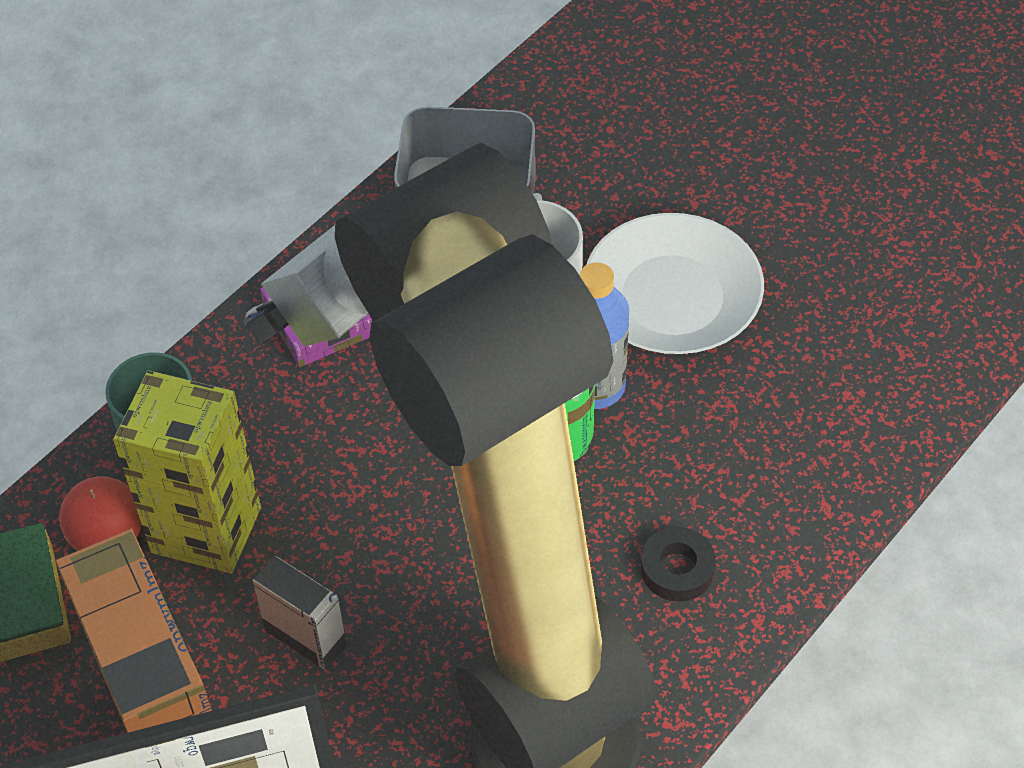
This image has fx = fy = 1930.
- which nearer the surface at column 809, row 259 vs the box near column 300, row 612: box near column 300, row 612
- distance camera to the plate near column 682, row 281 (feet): 6.2
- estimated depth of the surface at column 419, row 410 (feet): 4.0
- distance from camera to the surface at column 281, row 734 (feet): 3.8
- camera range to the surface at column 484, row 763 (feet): 5.1
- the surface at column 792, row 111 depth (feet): 6.6
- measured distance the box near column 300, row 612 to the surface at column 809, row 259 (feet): 2.1
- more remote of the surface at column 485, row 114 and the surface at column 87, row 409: surface at column 87, row 409
